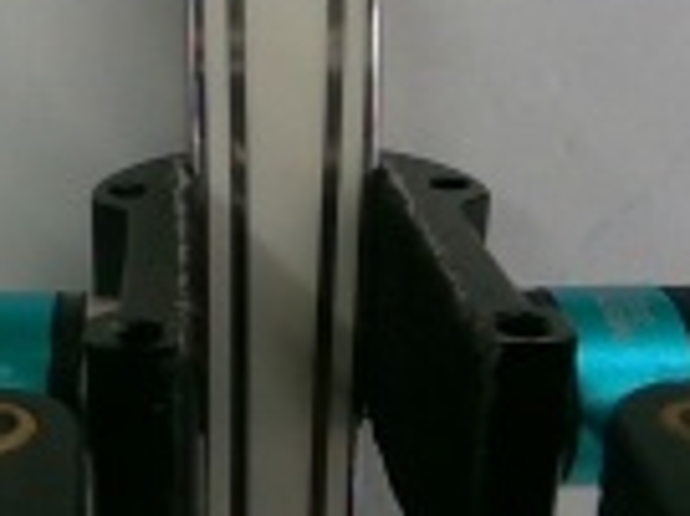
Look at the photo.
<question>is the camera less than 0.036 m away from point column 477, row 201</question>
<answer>no</answer>
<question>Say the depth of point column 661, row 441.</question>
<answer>0.071 m</answer>
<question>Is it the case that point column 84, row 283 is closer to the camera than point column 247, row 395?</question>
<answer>no</answer>
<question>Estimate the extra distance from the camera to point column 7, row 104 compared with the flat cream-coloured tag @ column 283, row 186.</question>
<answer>0.024 m</answer>
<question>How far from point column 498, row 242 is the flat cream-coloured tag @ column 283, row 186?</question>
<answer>0.036 m</answer>
